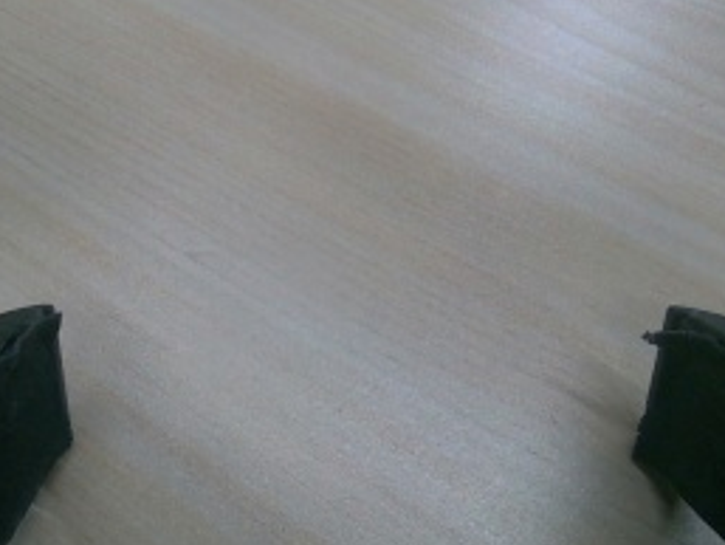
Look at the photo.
[request] If I drew a straight line from the spot at pixel 497,334 to the spot at pixel 689,193, how long would it be (inches)? No need to be exact.
[reply] 2 inches
[request] Let me know whether the spot at pixel 74,232 is farther from the camera than 9 inches.
A. Yes B. No
[reply] B. No
[request] Has the spot at pixel 148,501 got more than 7 inches of space between it and the camera?
A. Yes B. No
[reply] B. No
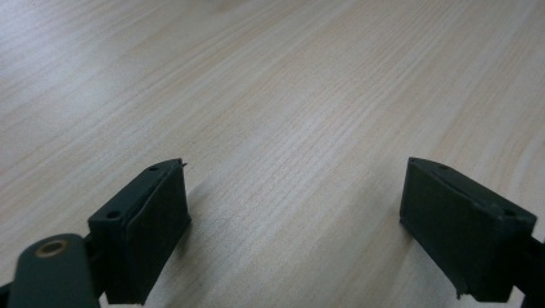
[request] If I drew a straight line from the spot at pixel 169,35 to the spot at pixel 351,45, how long would it be?
A. 2 inches B. 4 inches
[reply] B. 4 inches
[request] Let me know whether the spot at pixel 428,268 is farther from the camera than 5 inches.
A. Yes B. No
[reply] B. No
[request] Has the spot at pixel 197,39 got more than 7.9 inches of space between it and the camera?
A. No B. Yes
[reply] A. No
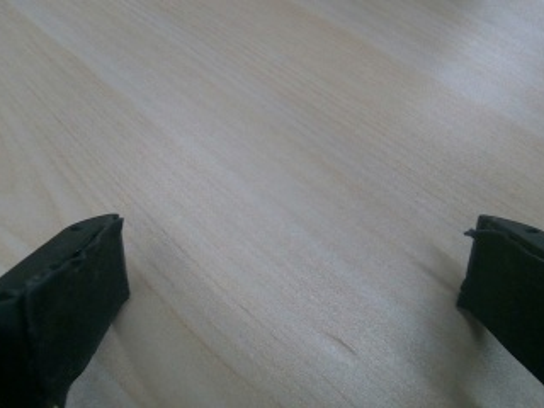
[request] If I drew a straight line from the spot at pixel 175,62 to the spot at pixel 203,216, how long would it be?
A. 3 inches B. 4 inches
[reply] A. 3 inches
[request] Let me know whether the spot at pixel 175,62 is farther from the camera than 6.9 inches.
A. Yes B. No
[reply] B. No
[request] Has the spot at pixel 478,206 got more than 3 inches of space between it and the camera?
A. No B. Yes
[reply] B. Yes
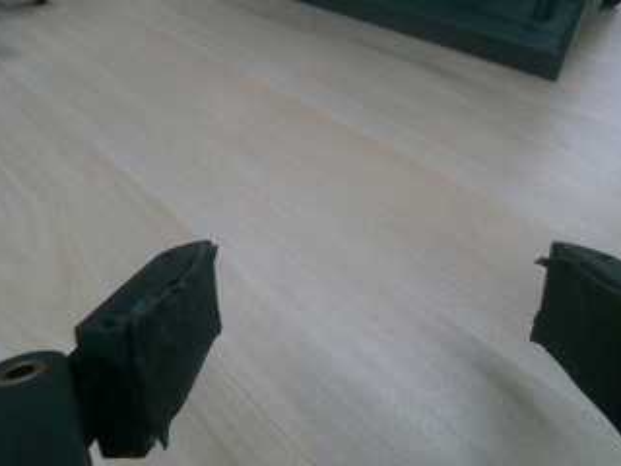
[request] If I drew a straight line from the spot at pixel 575,146 to the spot at pixel 369,26, how long would it be?
A. 5 inches B. 22 inches C. 11 inches
[reply] A. 5 inches
[request] Let me know whether the spot at pixel 575,146 is farther from the camera than 10 inches.
A. Yes B. No
[reply] B. No
[request] Has the spot at pixel 369,26 got more than 6 inches of space between it and the camera?
A. Yes B. No
[reply] A. Yes
